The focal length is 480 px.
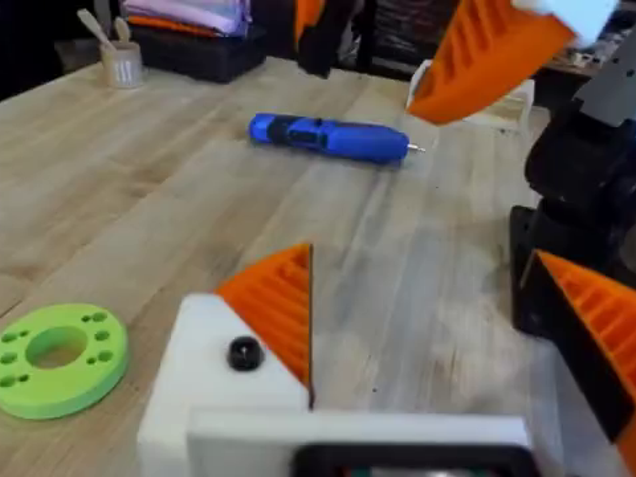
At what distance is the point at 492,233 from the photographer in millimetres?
521

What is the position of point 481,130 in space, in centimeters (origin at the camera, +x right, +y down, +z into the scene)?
(25.1, -16.5, 74.8)

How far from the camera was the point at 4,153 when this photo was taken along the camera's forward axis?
0.557 metres

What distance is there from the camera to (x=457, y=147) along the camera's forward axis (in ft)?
2.268

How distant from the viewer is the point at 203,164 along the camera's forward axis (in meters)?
0.580

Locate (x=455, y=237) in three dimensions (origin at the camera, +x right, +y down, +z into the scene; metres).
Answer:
(0.143, -0.001, 0.507)

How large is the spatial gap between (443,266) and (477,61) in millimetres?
315

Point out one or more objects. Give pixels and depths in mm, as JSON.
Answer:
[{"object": "stubby blue cylindrical screwdriver", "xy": [329, 137], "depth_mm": 603}]

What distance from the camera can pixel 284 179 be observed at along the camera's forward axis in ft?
1.869

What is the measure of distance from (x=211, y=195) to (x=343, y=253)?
0.545 ft

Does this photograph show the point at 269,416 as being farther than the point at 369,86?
No

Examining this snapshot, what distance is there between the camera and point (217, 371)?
0.123 metres

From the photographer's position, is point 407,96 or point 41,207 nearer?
point 41,207

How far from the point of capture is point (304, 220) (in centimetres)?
50.4

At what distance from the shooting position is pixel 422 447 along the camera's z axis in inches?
3.75

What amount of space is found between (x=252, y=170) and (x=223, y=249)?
6.24 inches

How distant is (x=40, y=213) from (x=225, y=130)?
27.3 centimetres

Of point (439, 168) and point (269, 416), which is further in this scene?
point (439, 168)
